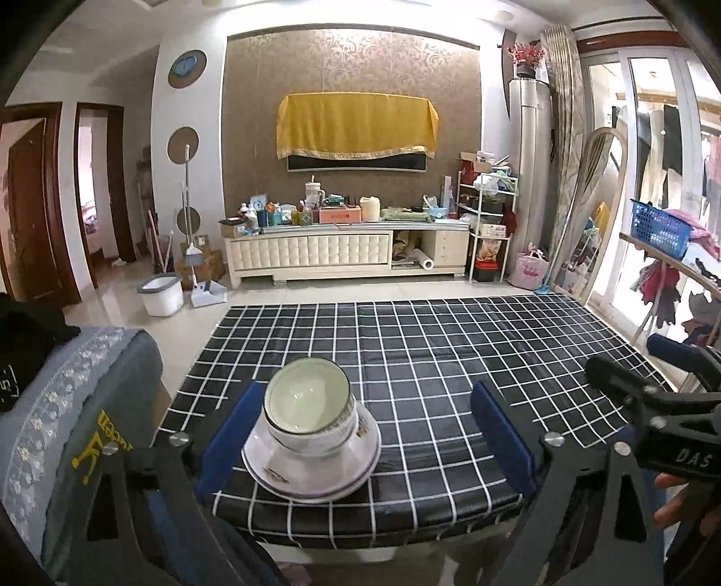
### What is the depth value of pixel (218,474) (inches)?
About 2.9 inches.

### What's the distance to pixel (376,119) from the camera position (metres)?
Somewhere near 1.661 metres.

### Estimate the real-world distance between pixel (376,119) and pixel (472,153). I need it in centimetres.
That's roughly 83.5 centimetres.

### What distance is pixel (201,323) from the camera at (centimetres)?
140.7 centimetres, roughly.

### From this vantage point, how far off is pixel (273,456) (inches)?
Roughly 12.2 inches from the viewpoint.

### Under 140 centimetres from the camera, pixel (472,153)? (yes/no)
No

